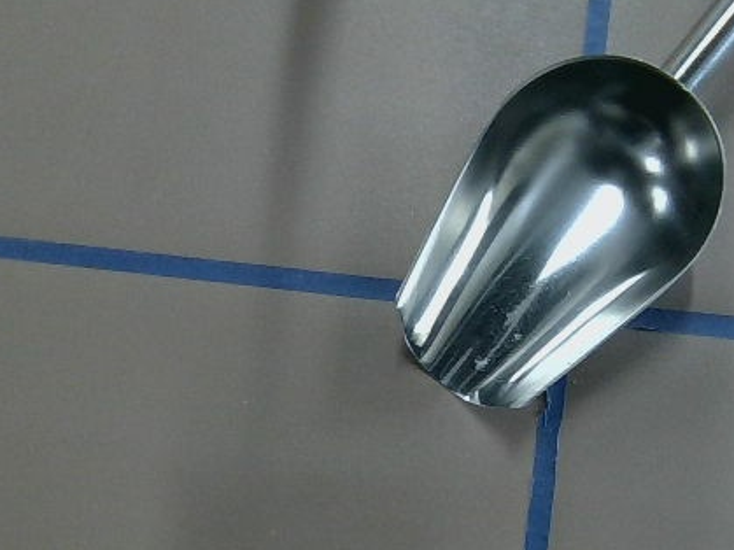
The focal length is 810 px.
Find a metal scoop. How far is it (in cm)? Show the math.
Position in the image: (580, 211)
Edges: (501, 109), (710, 228)
Apparent size = sqrt((710 - 501)^2 + (228 - 109)^2) = 241 px
Physical size ≈ 9.4 cm
Distance = focal length * physical size / apparent size = 810 * 9.4 / 241 = 31.6 cm
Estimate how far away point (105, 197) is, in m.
0.37
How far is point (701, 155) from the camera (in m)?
0.31
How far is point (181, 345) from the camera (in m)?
0.36
